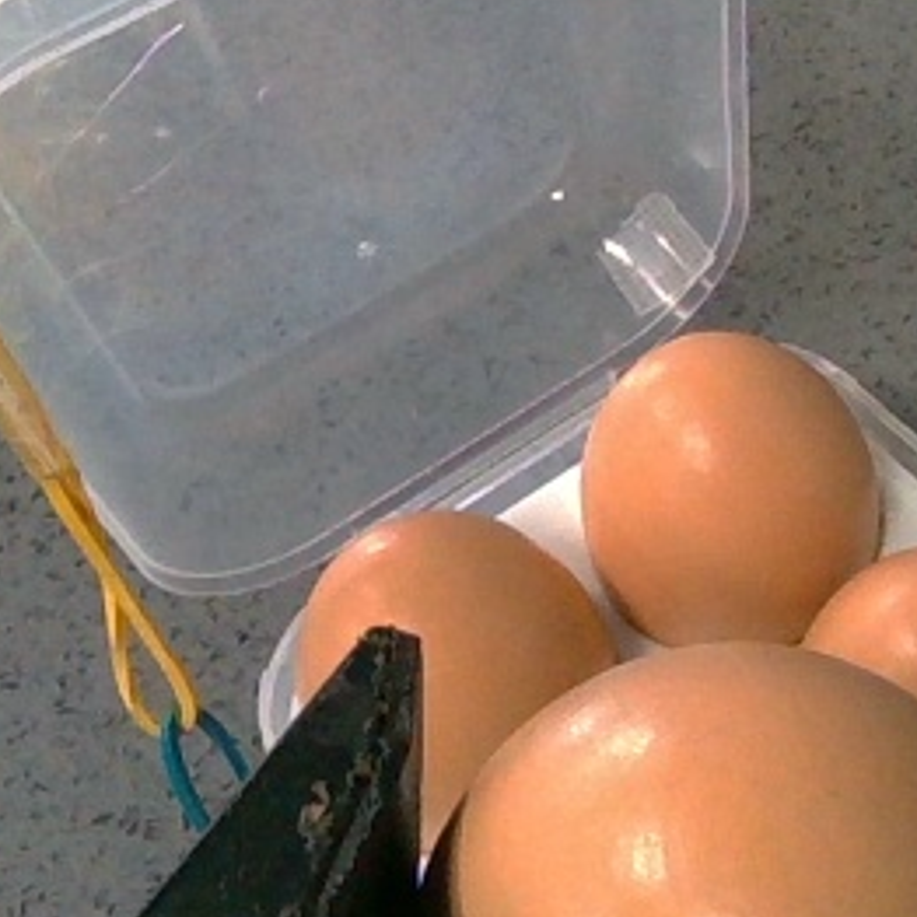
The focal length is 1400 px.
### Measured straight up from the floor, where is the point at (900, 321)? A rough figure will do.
Its height is 0 centimetres.

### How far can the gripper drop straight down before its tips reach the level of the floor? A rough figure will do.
The drop is 10 centimetres.

